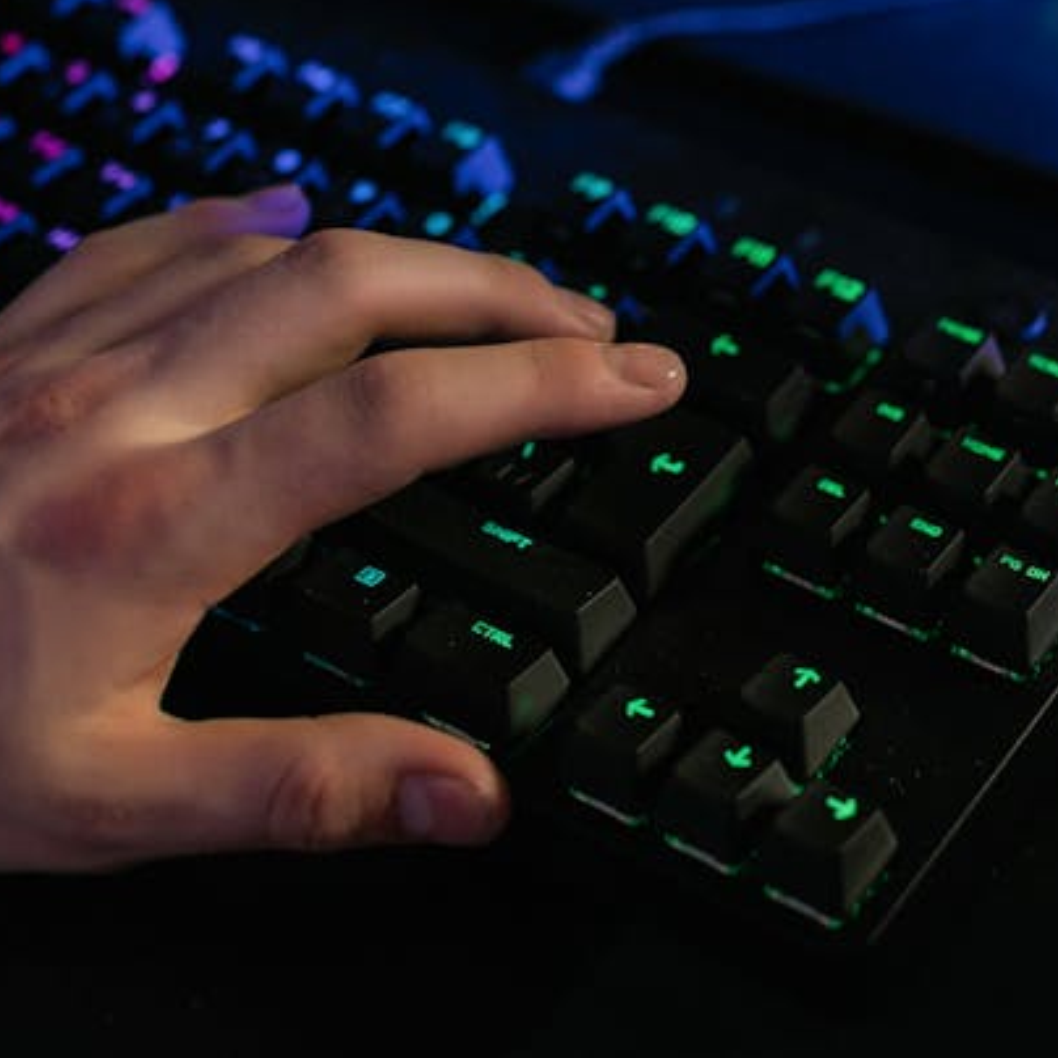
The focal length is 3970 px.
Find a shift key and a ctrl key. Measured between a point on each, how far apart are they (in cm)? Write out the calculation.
Shift key: pixel (517, 572), depth ≈ 59.8 cm
Ctrl key: pixel (477, 674), depth ≈ 58.5 cm
Gap across the image ≈ 1.5 cm
Depth gap = 59.8 − 58.5 = 1.3 cm
Straight-line distance = √(gap across the image² + depth gap²) = √(1.5² + 1.3²) = 2.0 cm
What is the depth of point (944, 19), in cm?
79.2
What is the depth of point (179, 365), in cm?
61.3
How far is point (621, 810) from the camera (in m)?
0.573
